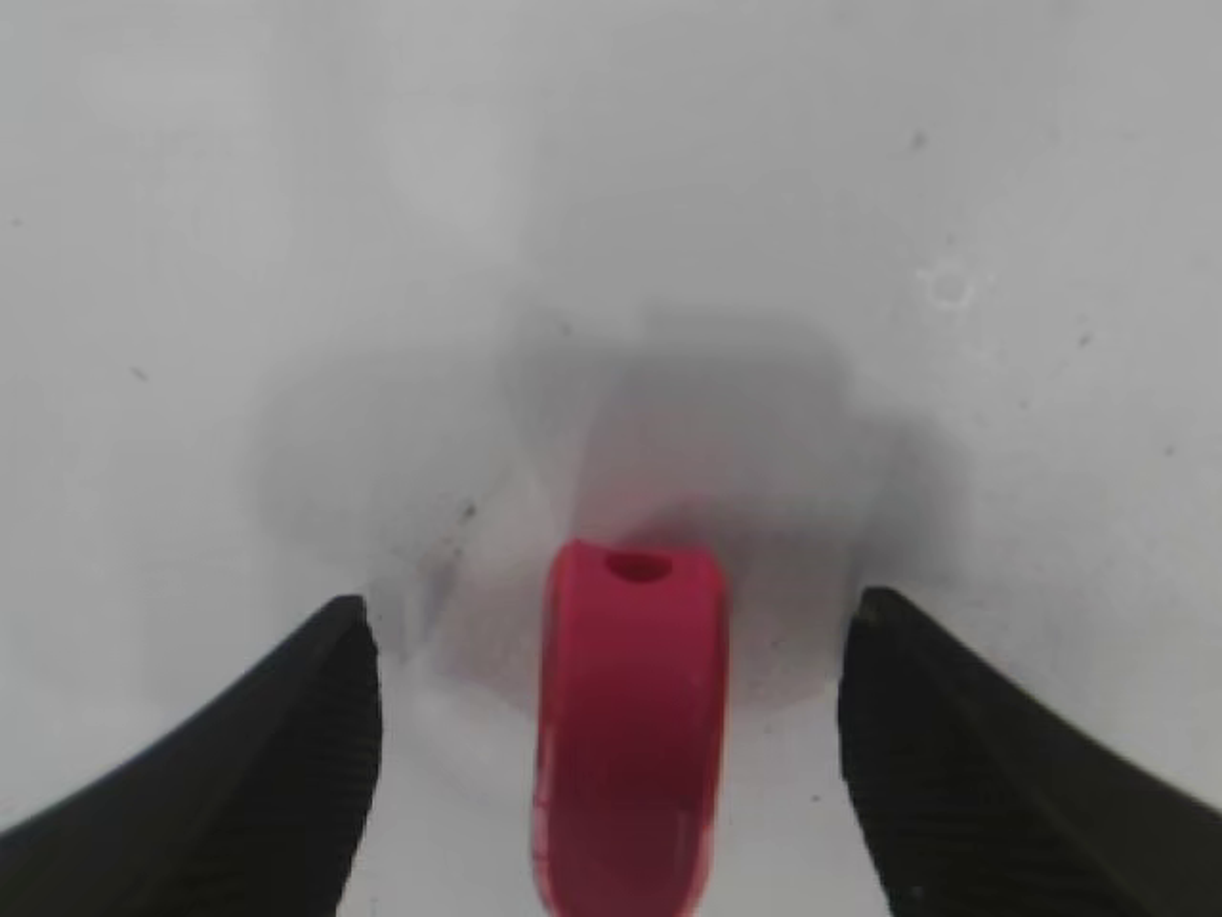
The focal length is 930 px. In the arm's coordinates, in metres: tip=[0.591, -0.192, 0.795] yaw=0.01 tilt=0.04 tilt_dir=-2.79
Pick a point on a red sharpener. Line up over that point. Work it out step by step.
Red sharpener: at (631, 726)
Where the gripper would land: (606, 622)
Error right in the picture ≈ 0.003 m
Error up in the picture ≈ 0.005 m, after correcting for the viewing angle (in raw pixels, the point is below the landing spot)
Picture right, in the arm's axes = (cos(yaw), sin(yaw)) = (cos(0.01), sin(0.01)) = (1.000, 0.010)
Picture up, in the arm's axes = (-sin(yaw), cos(yaw)) = (-0.010, 1.000)
Move = error right * picture right + error up * picture up = 0.003 * (1.000, 0.010) + 0.005 * (-0.010, 1.000) = (0.003, 0.005) m
New position = tip + move = (0.591, -0.192) + (0.003, 0.005) = (0.594, -0.187) m
Length of the move = sqrt(0.003^2 + 0.005^2) = 0.006 m
Lined up already (within 0.02 m)? 0.006 < 0.02, so yes
